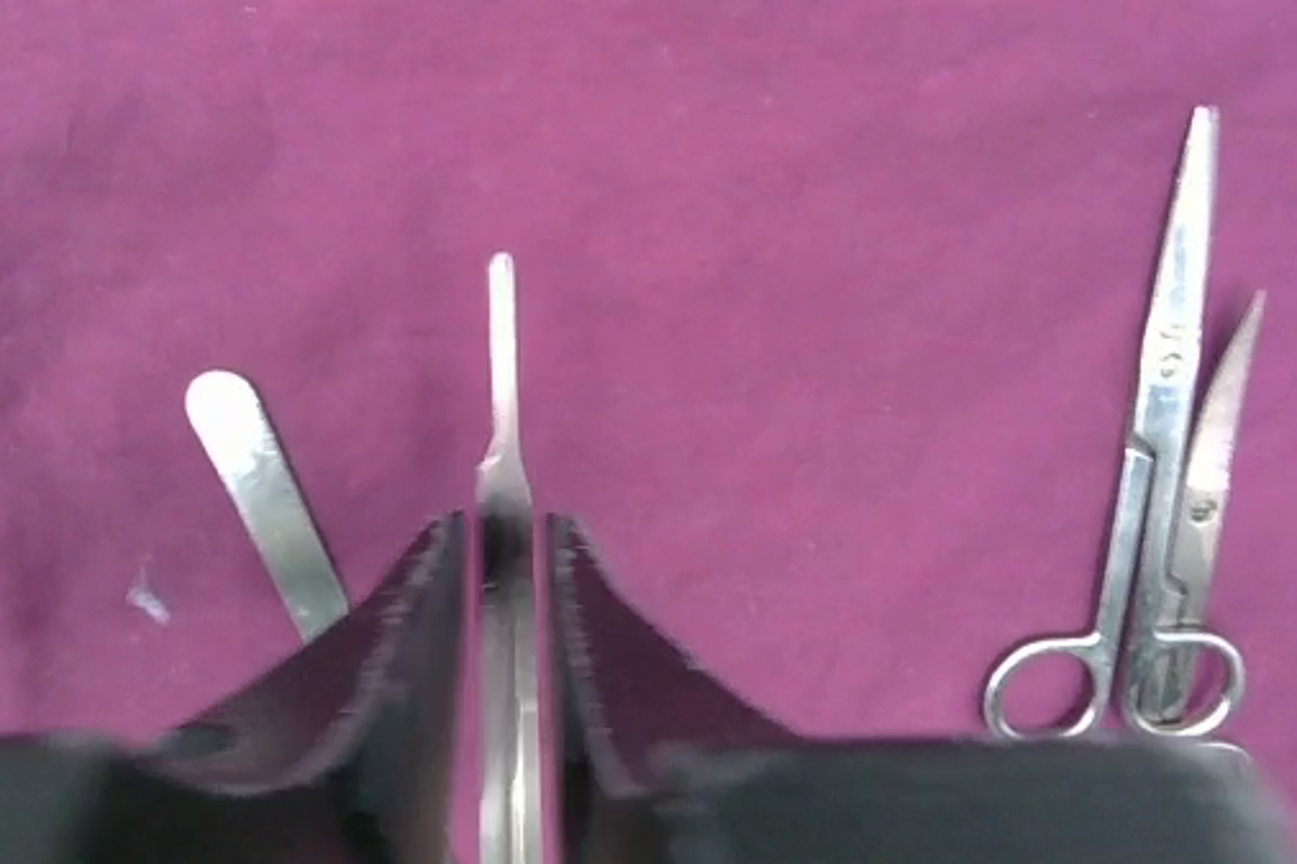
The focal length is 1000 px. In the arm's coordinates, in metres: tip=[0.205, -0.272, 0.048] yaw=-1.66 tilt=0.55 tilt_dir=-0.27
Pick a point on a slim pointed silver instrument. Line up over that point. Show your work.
Slim pointed silver instrument: at (513, 806)
Where the gripper would land: (507, 530)
Gap right in the picture ≈ 0.001 m
Gap up in the picture ≈ -0.040 m
Picture right, in the arm's axes = (cos(yaw), sin(yaw)) = (cos(-1.66), sin(-1.66)) = (-0.089, -0.996)
Picture up, in the arm's axes = (-sin(yaw), cos(yaw)) = (0.996, -0.089)
Move = gap right · picture right + gap up · picture up = 0.001 · (-0.089, -0.996) + (-0.040) · (0.996, -0.089) = (-0.040, 0.003) m
Target = tip + move = (0.205, -0.272) + (-0.040, 0.003) = (0.165, -0.269) m
Distance to move = √((-0.040)² + 0.003²) = 0.040 m
Lined up to begin with (within 0.02 m)? 0.040 ≥ 0.02, so no
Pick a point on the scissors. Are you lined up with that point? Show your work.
Scissors: at (1170, 493)
Where the gripper would land: (507, 530)
Gap right in the picture ≈ 0.137 m
Gap up in the picture ≈ -0.016 m (measured in the arm's xy plane; from this camera angle, the point appears above the landing spot)
Picture right, in the arm's axes = (cos(yaw), sin(yaw)) = (cos(-1.66), sin(-1.66)) = (-0.089, -0.996)
Picture up, in the arm's axes = (-sin(yaw), cos(yaw)) = (0.996, -0.089)
Move = gap right · picture right + gap up · picture up = 0.137 · (-0.089, -0.996) + (-0.016) · (0.996, -0.089) = (-0.028, -0.135) m
Target = tip + move = (0.205, -0.272) + (-0.028, -0.135) = (0.177, -0.407) m
Distance to move = √((-0.028)² + (-0.135)²) = 0.138 m
Lined up (within 0.02 m)? 0.138 ≥ 0.02, so no
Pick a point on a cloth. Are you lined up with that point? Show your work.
Cloth: at (162, 62)
Where the gripper would land: (507, 530)
Gap right in the picture ≈ -0.050 m
Gap up in the picture ≈ 0.066 m
Picture right, in the arm's axes = (cos(yaw), sin(yaw)) = (cos(-1.66), sin(-1.66)) = (-0.089, -0.996)
Picture up, in the arm's axes = (-sin(yaw), cos(yaw)) = (0.996, -0.089)
Move = gap right · picture right + gap up · picture up = -0.050 · (-0.089, -0.996) + 0.066 · (0.996, -0.089) = (0.070, 0.044) m
Target = tip + move = (0.205, -0.272) + (0.070, 0.044) = (0.275, -0.228) m
Distance to move = √(0.070² + 0.044²) = 0.083 m
Lined up (within 0.02 m)? 0.083 ≥ 0.02, so no
